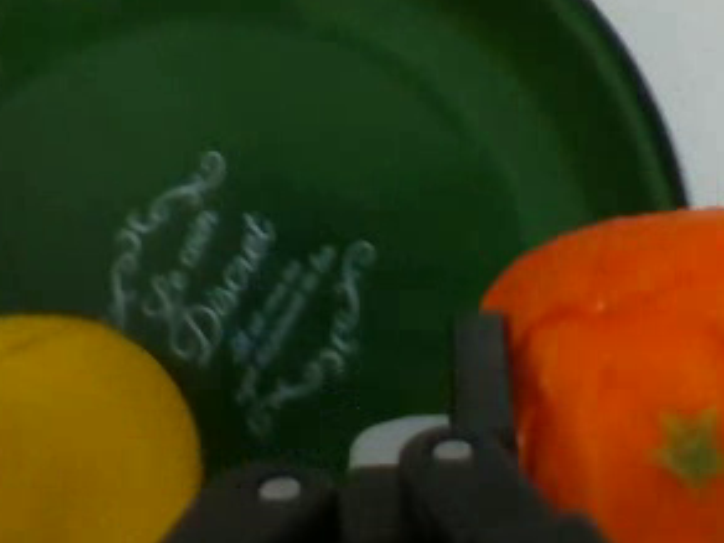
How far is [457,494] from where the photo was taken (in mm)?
138

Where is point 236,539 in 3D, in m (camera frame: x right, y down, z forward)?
(-0.011, 0.023, 0.134)

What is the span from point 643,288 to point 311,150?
19.0 centimetres

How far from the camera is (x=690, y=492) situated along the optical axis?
17.3 cm

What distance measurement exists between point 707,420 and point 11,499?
0.158 meters

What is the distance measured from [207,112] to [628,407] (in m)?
0.215

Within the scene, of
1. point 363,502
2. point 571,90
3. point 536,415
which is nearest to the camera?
point 363,502

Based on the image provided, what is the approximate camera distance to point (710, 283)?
0.185 m

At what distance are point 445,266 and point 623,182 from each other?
1.93 inches

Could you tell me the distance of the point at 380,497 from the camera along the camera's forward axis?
0.151 m

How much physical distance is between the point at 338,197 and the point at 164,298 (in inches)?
1.91

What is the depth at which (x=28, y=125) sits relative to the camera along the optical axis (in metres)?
0.371

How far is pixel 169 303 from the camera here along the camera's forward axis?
0.366 metres

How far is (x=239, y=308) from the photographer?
36.5 centimetres

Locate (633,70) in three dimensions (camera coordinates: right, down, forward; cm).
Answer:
(6.2, -4.6, 33.8)

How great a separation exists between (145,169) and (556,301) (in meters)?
0.198

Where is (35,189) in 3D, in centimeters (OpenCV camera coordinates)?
(-7.9, -2.0, 37.1)

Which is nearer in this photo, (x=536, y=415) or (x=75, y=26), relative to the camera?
(x=536, y=415)

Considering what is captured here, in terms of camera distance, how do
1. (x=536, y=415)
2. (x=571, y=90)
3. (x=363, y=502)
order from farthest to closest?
(x=571, y=90)
(x=536, y=415)
(x=363, y=502)

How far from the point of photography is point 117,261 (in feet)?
1.208

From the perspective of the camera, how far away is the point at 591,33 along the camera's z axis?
339 mm

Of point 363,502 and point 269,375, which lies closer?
point 363,502
